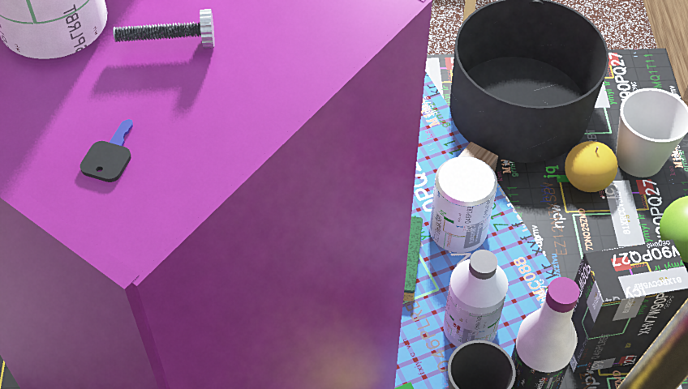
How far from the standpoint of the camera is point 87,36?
0.63m

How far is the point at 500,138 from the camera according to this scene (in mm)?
1324

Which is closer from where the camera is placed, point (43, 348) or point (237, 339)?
point (237, 339)

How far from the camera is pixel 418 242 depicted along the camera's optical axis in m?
1.25

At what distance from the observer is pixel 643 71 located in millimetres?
1450

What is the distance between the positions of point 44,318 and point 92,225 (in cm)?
18.1

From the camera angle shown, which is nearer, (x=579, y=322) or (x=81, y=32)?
(x=81, y=32)

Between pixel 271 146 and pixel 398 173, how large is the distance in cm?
21.2

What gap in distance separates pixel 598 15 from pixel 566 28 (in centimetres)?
153.3

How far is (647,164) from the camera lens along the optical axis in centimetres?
130.8

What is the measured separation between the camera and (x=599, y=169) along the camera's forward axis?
1.28 meters

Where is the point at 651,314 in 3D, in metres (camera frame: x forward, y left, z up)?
(1.080, -0.328, -0.128)

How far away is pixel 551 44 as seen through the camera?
4.671 ft

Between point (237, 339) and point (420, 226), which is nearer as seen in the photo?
point (237, 339)

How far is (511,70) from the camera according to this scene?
56.90 inches

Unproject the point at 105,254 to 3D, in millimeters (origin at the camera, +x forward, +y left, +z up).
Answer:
(548, 130, -32)

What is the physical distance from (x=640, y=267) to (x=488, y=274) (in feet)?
0.52
